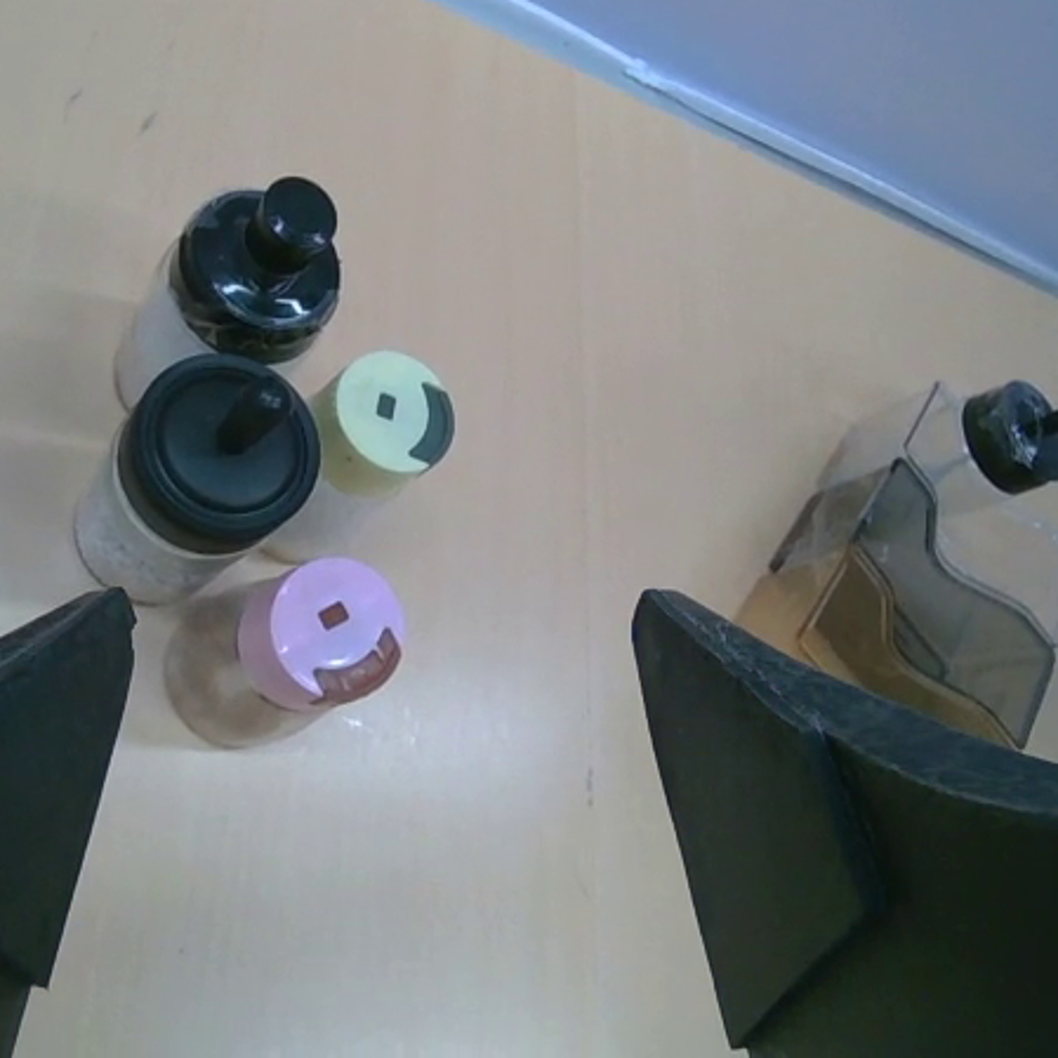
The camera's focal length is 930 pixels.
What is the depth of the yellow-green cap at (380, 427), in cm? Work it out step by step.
Real span ≈ 4.4 cm
Edges: (343, 371), (413, 477)
Apparent span = √((413 - 343)² + (477 - 371)²) = 127 px
Distance from the camera = focal length × real span / apparent span = 930 × 4.4 / 127 = 32.2 cm
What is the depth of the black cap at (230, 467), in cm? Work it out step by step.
Real span ≈ 5.8 cm
Edges: (150, 387), (283, 520)
Apparent span = √((283 - 150)² + (520 - 387)²) = 188 px
Distance from the camera = focal length × real span / apparent span = 930 × 5.8 / 188 = 28.7 cm
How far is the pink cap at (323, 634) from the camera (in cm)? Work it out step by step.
Real span ≈ 5.4 cm
Edges: (245, 672), (397, 600)
Apparent span = √((397 - 245)² + (672 - 600)²) = 168 px
Distance from the camera = focal length × real span / apparent span = 930 × 5.4 / 168 = 29.9 cm
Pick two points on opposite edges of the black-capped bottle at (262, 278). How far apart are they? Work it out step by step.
Real span ≈ 7.5 cm
Edges: (141, 308), (338, 260)
Apparent span = √((338 - 141)² + (308 - 260)²) = 203 px
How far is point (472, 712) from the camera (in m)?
0.426
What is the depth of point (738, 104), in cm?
66.0
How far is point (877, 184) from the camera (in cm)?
72.1
